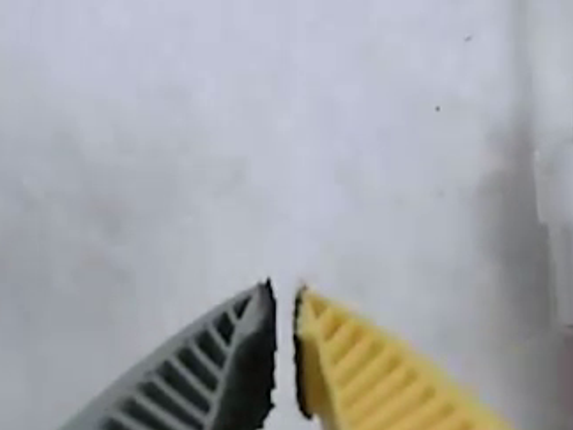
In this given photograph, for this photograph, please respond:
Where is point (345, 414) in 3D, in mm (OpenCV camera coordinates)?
(8, 26, 105)

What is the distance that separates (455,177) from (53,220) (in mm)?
107

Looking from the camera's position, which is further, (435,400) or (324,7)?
(324,7)

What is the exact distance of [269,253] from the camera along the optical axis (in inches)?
8.26

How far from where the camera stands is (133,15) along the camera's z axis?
0.227m

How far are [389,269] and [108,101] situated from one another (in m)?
0.089

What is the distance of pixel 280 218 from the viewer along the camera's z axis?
0.213 metres

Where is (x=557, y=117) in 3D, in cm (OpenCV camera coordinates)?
(7.6, -2.7, 22.0)

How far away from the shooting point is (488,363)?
0.666 feet

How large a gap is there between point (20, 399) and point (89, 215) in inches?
1.88

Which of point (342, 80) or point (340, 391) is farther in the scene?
point (342, 80)

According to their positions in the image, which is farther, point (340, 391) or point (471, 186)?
point (471, 186)

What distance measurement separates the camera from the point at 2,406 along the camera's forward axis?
0.651 feet

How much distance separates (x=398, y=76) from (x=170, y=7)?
0.223ft

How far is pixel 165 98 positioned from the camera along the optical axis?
0.221 metres

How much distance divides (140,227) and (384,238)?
64 millimetres

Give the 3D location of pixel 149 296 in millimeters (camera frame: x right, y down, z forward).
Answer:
(-35, 21, 206)

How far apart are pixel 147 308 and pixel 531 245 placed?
0.102m

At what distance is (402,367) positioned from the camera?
4.47 inches

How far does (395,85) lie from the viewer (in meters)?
0.223

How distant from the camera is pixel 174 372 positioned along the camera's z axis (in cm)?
11.1
